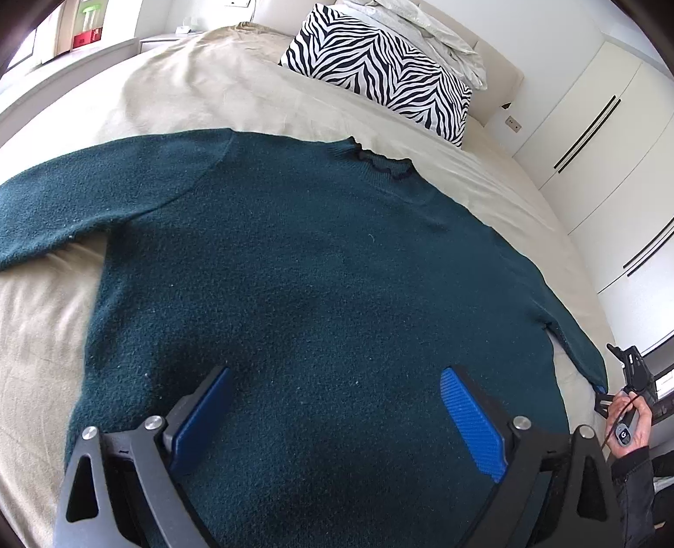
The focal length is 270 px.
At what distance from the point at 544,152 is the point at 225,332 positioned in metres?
2.58

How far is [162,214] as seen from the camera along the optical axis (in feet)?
0.52

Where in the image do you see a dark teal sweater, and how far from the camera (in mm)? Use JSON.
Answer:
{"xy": [319, 285], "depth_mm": 190}

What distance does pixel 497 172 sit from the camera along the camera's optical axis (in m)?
0.74

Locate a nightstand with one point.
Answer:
(163, 37)

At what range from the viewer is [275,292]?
172mm

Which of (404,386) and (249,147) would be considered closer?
(404,386)

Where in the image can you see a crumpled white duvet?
(423, 21)

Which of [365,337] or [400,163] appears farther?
[400,163]

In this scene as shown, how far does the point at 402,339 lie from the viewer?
7.58 inches

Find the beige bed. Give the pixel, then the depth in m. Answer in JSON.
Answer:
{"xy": [216, 90], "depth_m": 0.327}

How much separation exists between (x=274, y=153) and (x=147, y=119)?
185mm

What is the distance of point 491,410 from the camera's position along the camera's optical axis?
2.82 inches

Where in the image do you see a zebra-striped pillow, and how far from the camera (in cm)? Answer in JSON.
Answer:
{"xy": [375, 72], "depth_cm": 58.2}

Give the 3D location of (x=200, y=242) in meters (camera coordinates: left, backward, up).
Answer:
(0.093, -0.165, 0.022)

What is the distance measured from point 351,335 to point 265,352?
6.0 centimetres

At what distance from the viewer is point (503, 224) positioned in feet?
1.51

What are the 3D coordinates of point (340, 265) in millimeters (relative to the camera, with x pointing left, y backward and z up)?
(-3, -209, 6)

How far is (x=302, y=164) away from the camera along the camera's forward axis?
26.7 cm

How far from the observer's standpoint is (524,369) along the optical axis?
0.24 metres

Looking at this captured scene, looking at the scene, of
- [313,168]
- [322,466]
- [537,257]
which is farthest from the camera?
[537,257]

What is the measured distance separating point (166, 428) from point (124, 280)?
0.367 ft
